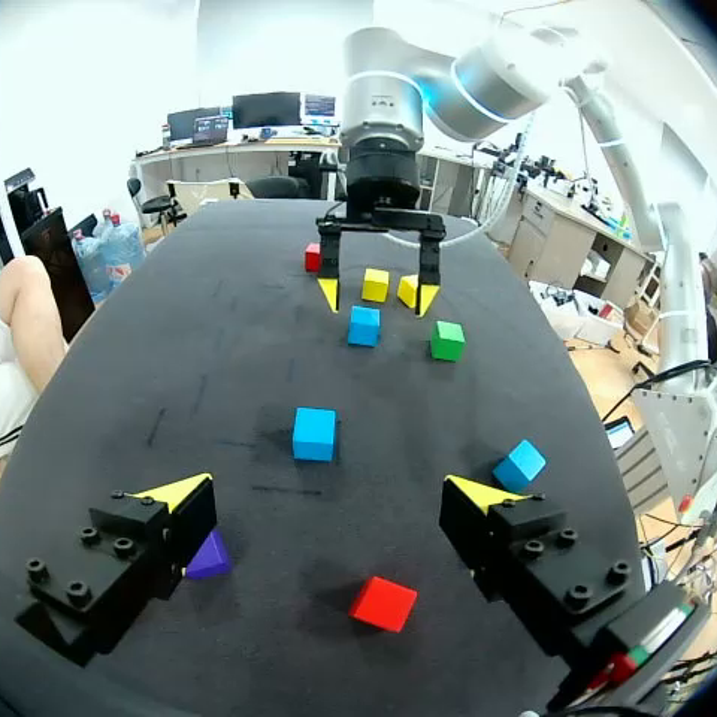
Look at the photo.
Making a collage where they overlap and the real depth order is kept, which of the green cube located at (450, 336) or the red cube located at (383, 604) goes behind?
The green cube.
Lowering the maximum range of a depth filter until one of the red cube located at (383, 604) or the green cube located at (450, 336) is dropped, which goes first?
The green cube.
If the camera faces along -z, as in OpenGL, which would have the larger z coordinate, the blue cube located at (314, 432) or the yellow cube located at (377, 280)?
The blue cube.
